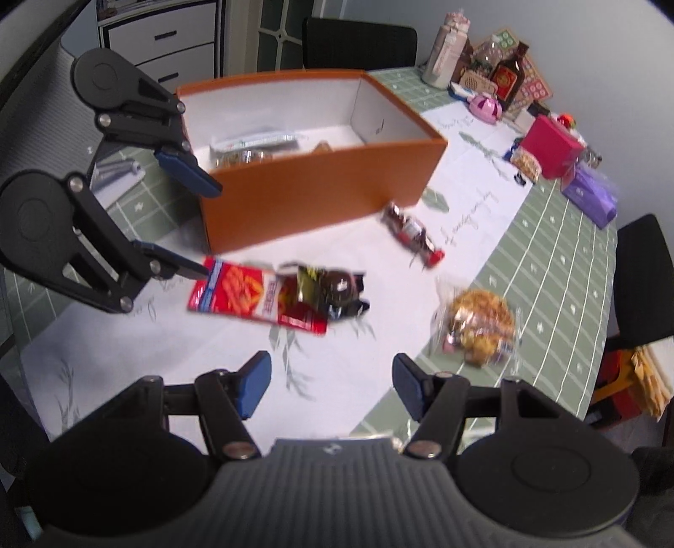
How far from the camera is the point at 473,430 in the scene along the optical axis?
0.910 ft

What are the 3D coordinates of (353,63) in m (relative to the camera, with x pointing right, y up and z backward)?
(0.058, 0.633, -0.748)

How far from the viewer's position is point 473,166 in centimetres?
54.5

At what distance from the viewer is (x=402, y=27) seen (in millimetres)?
727

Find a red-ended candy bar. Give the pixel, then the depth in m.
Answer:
(413, 234), 0.375 m

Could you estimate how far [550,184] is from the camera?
606 mm

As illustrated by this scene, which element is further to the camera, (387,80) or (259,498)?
(387,80)

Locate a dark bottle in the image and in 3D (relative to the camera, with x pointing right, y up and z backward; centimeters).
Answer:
[510,78], at (54.6, 63.3, -70.5)

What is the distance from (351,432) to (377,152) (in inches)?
11.03

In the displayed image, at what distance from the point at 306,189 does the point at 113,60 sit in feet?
0.744

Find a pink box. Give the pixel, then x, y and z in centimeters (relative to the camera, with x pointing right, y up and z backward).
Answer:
[552, 146], at (51.7, 32.4, -55.8)

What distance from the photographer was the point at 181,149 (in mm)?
168

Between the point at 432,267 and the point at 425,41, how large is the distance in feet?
3.193

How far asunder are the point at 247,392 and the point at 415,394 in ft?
0.191

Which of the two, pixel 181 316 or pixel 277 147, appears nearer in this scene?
pixel 181 316

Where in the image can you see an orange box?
[320, 186]

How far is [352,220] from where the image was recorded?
1.313ft

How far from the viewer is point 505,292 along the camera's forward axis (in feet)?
1.285

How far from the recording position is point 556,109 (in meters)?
0.687

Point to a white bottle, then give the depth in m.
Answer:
[447,49], 0.629 m

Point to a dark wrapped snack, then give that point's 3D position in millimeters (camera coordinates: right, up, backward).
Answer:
[333,291], at (0, -8, -311)

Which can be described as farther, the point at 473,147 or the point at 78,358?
the point at 473,147

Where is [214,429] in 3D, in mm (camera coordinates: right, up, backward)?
(-27, -33, -63)
